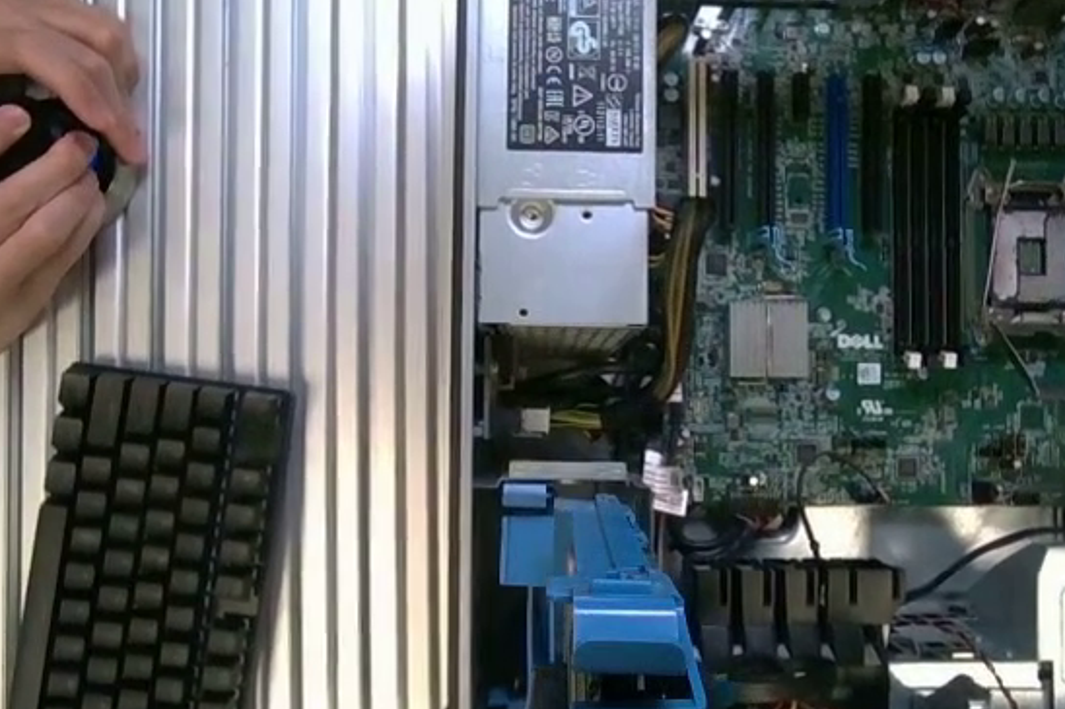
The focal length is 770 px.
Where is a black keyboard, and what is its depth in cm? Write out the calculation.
Pixel: (166, 467)
Endpoints: (26, 602), (250, 640)
Span in pixels = √((250 − 26)² + (640 − 602)²) = 227 px
Real span ≈ 11.7 cm
Depth = focal length × real span ÷ span in pixels = 770 × 11.7 ÷ 227 = 39.7 cm
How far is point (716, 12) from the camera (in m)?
0.432
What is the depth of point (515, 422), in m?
0.308
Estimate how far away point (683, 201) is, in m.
0.351
